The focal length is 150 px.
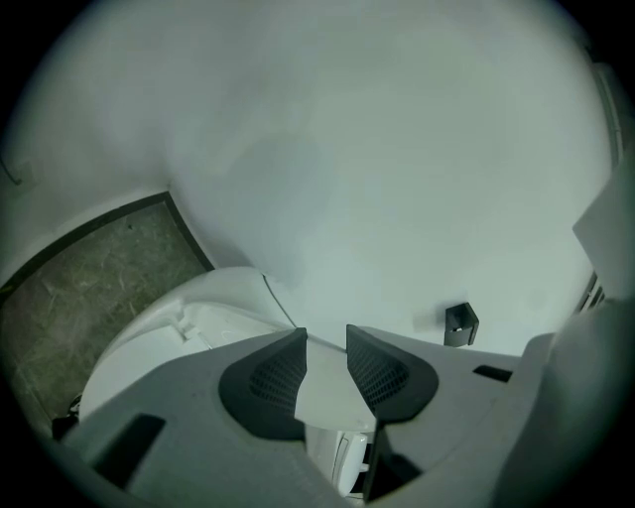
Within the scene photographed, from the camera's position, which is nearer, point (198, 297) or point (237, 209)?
point (198, 297)

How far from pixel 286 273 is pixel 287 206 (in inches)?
9.97

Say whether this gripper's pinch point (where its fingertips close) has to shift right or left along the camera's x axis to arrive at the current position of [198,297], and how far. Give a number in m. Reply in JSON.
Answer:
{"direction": "left", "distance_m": 0.232}

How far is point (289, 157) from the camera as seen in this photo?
0.365 meters

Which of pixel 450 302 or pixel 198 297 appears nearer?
pixel 198 297

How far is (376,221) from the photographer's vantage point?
399mm

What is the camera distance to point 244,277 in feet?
0.985

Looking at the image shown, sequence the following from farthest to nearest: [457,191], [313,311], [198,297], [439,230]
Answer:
[313,311], [439,230], [457,191], [198,297]

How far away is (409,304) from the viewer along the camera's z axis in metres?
0.508

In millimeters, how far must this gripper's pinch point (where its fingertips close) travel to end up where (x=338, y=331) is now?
647

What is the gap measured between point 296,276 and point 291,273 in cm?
2.2

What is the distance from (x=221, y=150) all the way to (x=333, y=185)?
40.0cm

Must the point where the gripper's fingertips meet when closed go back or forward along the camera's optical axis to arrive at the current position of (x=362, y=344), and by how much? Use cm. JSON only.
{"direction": "back", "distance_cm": 2.1}

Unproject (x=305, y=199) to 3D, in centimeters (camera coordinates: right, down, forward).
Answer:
(-5.2, -15.9, 41.6)

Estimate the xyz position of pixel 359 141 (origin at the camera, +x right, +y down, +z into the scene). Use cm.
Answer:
(8.9, -27.8, 31.0)

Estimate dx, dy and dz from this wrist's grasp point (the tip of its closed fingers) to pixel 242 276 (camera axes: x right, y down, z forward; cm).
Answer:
(-18.2, -0.7, 19.2)

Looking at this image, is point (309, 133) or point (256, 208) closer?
point (309, 133)

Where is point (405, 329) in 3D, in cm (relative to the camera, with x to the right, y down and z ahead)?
(36.3, 33.2, 57.8)

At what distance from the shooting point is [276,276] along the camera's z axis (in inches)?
23.07

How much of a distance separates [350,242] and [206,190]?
22.62 inches

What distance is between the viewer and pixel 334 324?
651 mm

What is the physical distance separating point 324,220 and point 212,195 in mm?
445

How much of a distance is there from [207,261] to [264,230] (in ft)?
1.403

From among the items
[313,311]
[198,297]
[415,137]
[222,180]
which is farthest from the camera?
[313,311]

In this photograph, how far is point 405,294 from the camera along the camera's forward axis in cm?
49.2

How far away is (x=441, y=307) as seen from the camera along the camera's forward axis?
1.583ft

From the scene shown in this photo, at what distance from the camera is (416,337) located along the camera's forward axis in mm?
591
